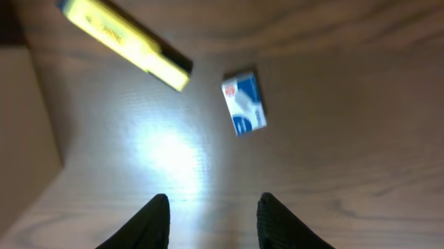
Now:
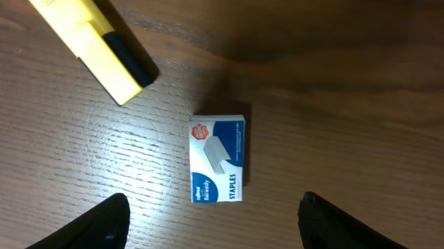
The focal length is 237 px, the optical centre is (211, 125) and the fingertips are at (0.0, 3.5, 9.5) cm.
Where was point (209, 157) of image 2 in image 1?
[239, 104]
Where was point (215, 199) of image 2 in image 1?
[251, 129]
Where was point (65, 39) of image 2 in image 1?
[135, 62]
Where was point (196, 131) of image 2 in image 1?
[228, 91]
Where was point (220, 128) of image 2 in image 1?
[241, 85]
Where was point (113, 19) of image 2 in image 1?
[158, 41]
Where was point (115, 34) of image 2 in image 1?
[163, 50]
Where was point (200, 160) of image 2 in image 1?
[235, 108]
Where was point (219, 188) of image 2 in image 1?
[251, 121]
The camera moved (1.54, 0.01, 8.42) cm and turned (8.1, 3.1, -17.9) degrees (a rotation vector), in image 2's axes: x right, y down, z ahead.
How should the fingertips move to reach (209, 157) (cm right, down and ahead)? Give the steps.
In image 1: (239, 104)
Lens distortion: small
Without the rotation = (239, 104) rotated by (-8.1, -3.1, 17.9) degrees = (226, 145)
Shift in x = 226 - 209 = 17 px
Pixels from centre = 226 - 211 = 15 px
Depth = (focal length * move right - pixels from centre * move ahead) / shift = (237 * 1.54 - 15 * 8.42) / 17 = (364.98 - 126.3) / 17 = 238.68 / 17 = 14.0 cm
Right of the camera = (x - centre x) * depth / focal length = (209 - 211) * 14.0 / 237 = -0.1 cm
Down from the camera = (y - centre y) * depth / focal length = (157 - 125) * 14.0 / 237 = 1.9 cm
From the fingertips = (right, down, depth) - fingertips = (-0.1, 1.9, 14.0) - (0.0, 3.5, 9.5) = (-0.1, -1.6, 4.5) cm
If I closed now, would that point be between the fingertips? no
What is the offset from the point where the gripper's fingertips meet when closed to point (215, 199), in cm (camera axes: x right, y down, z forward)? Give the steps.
In image 1: (251, 129)
Lens distortion: small
Without the rotation = (251, 129) rotated by (-8.1, -3.1, 17.9) degrees = (230, 172)
Shift in y = 172 - 199 = -27 px
Pixels from centre = 172 - 125 = 47 px
Depth = (focal length * move down - pixels from centre * move ahead) / shift = (237 * 0.01 - 47 * 8.42) / (-27) = (2.37 - 395.74) / (-27) = -393.37 / (-27) = 14.6 cm
Right of the camera = (x - centre x) * depth / focal length = (215 - 211) * 14.6 / 237 = 0.2 cm
Down from the camera = (y - centre y) * depth / focal length = (199 - 125) * 14.6 / 237 = 4.6 cm
From the fingertips = (right, down, depth) - fingertips = (0.2, 4.6, 14.6) - (0.0, 3.5, 9.5) = (0.2, 1.1, 5.1) cm
If I closed now, would that point be between the fingertips? no
